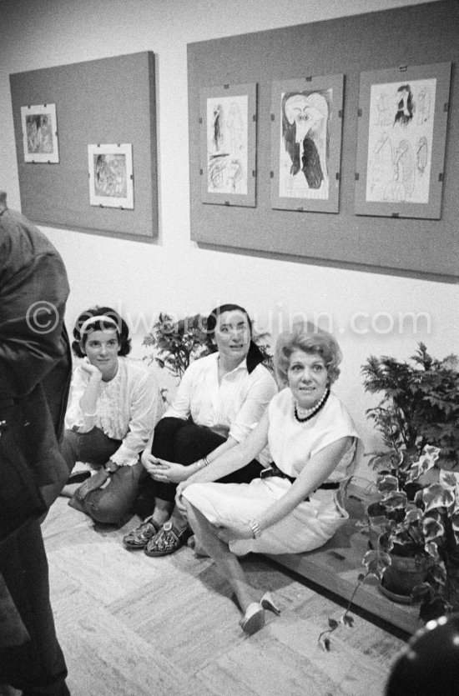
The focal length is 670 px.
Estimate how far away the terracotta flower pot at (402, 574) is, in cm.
242.4
